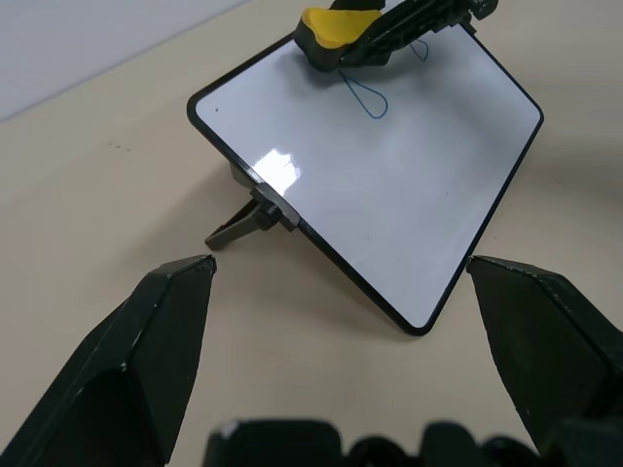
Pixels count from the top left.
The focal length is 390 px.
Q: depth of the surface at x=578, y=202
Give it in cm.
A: 29.1 centimeters
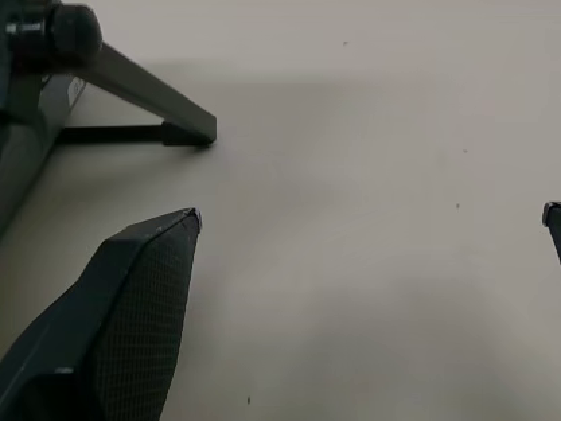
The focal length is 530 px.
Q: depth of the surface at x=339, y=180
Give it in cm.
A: 20.1 centimeters
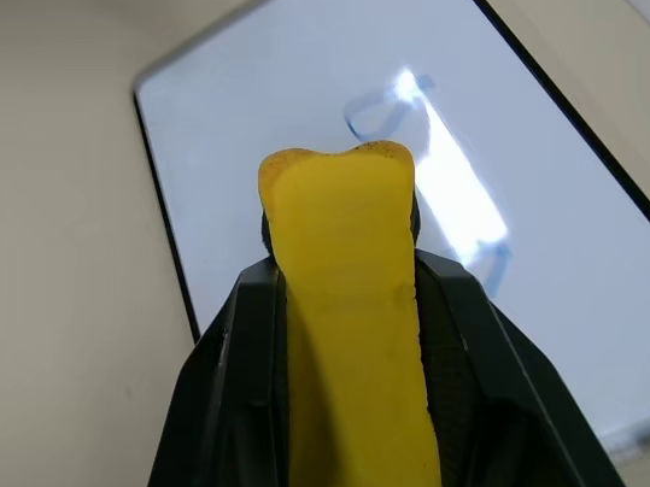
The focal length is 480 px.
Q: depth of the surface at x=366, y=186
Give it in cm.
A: 9.1 centimeters
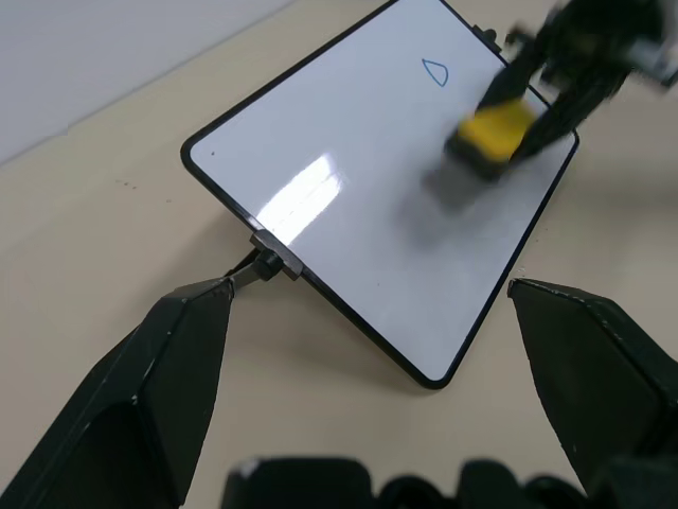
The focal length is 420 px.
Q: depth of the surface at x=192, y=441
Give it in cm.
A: 7.3 centimeters
